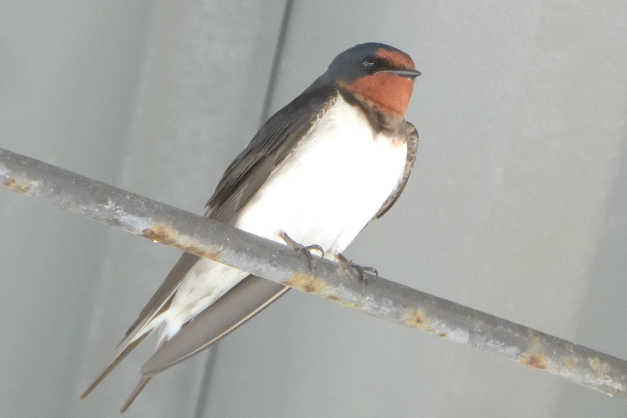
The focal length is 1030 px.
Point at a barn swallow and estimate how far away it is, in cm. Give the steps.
Pixel: (290, 198)
Opposite edges: (84, 396), (412, 62)
Span in pixels = sqrt((412 - 84)**2 + (396 - 62)**2) = 468 px
Physical span ~ 16.0 cm
Depth = focal length * physical span / span in pixels = 1030 * 16.0 / 468 = 35.2 cm
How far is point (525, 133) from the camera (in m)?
0.40
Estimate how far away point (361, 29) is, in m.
0.45
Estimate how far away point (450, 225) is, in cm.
40.1
